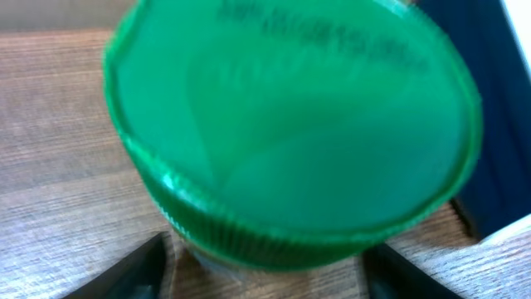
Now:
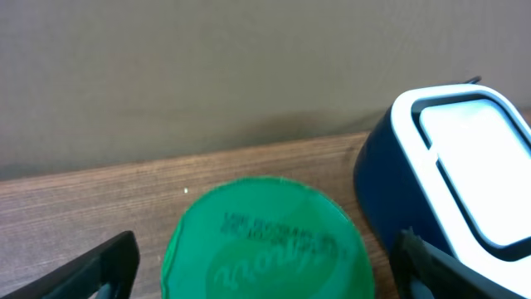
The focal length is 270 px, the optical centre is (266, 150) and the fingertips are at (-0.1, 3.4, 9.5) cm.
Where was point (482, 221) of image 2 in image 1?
out of view
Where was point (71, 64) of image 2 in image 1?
out of view
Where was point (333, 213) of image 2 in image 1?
[399, 13]
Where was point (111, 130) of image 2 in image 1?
out of view
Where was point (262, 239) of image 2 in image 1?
[287, 33]
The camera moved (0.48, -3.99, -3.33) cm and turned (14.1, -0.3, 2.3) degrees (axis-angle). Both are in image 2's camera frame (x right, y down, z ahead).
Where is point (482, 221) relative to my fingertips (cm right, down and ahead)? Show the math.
Same point in image 1: out of view, so can't triangulate
Depth by eye ~ 12.2 cm
Right of the camera ~ 9.9 cm
Down from the camera ~ 3.3 cm
Offset = (right, down, depth) - fingertips = (9.9, 3.3, 12.2) - (-0.1, 3.4, 9.5) = (10.0, -0.1, 2.7) cm
Between the fingers? no
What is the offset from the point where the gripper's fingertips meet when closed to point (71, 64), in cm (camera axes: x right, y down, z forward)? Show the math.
Same point in image 1: out of view, so can't triangulate
Depth by eye ~ 15.2 cm
Right of the camera = (x - centre x) * depth / focal length = (71 - 266) * 15.2 / 270 = -11.0 cm
Down from the camera = (y - centre y) * depth / focal length = (64 - 150) * 15.2 / 270 = -4.8 cm
Offset = (right, down, depth) - fingertips = (-11.0, -4.8, 15.2) - (-0.1, 3.4, 9.5) = (-10.9, -8.2, 5.7) cm
Between the fingers? no
